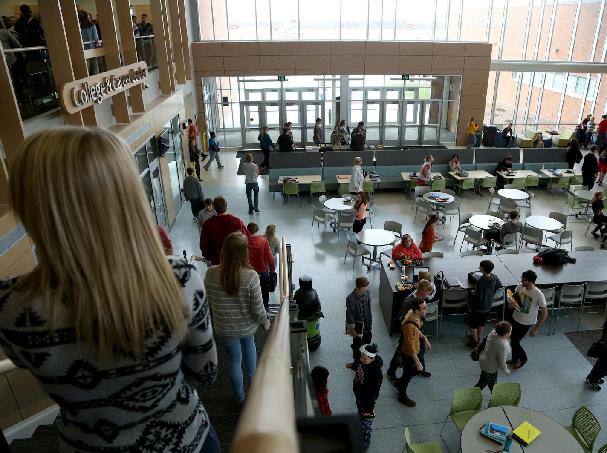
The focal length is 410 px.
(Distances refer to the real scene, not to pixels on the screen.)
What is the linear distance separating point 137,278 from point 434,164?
1453 centimetres

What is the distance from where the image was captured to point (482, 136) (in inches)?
770

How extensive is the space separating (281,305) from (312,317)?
5024 mm

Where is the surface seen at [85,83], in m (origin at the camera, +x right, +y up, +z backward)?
(-3.45, 2.28, -6.57)

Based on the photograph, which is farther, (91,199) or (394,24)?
(394,24)

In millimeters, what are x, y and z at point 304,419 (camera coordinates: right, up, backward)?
(3, -338, -724)

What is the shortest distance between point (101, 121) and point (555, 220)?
10450 millimetres

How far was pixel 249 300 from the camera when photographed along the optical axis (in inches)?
131

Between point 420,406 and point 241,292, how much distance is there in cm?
400

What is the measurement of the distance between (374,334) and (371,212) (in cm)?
469

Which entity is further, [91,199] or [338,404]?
[338,404]

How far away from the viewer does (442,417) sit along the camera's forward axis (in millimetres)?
5766

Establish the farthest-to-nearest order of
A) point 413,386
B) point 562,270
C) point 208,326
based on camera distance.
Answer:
point 562,270
point 413,386
point 208,326

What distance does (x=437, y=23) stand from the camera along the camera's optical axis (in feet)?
60.8

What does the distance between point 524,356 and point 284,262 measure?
178 inches

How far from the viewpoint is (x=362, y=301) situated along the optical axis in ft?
20.7

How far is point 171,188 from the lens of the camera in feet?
38.6

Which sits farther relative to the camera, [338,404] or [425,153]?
[425,153]

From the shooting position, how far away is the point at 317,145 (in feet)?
58.3

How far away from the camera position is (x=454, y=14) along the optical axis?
18516 millimetres

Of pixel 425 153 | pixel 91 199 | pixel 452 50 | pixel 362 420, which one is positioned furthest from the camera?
pixel 452 50

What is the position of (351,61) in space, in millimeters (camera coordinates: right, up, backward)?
(2112, 7192, -18094)

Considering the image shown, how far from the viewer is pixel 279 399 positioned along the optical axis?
1.88 feet
